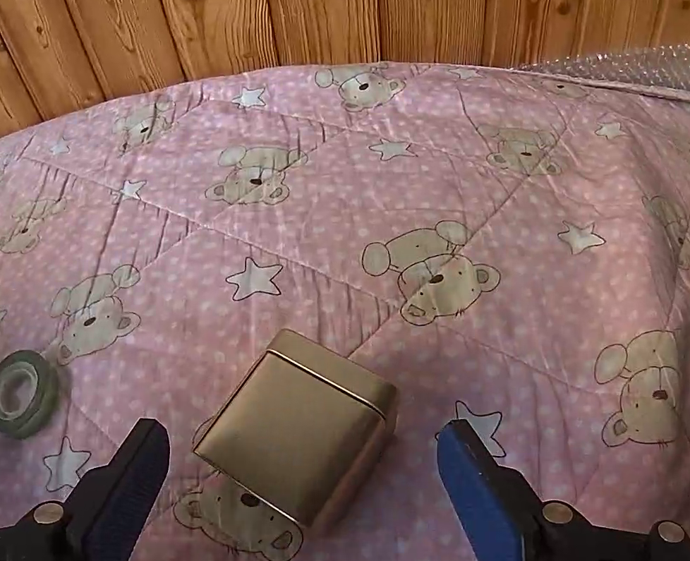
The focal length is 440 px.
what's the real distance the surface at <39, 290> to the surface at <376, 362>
Approx. 20.5 cm

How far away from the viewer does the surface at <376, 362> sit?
Approx. 18.3 cm

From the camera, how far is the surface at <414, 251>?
Approx. 21.9 cm

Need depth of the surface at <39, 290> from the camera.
Approx. 21.8 cm

